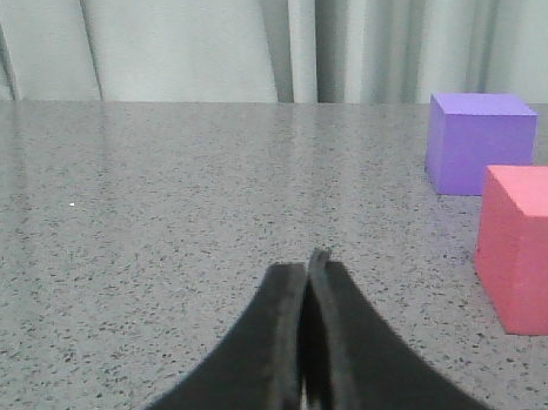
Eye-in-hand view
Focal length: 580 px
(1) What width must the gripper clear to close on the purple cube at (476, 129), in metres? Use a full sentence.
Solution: The real width of the purple cube at (476, 129) is roughly 0.076 m.
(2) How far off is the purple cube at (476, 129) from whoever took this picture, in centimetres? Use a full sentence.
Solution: Relative to the camera, the purple cube at (476, 129) sits at a depth of 38.8 cm.
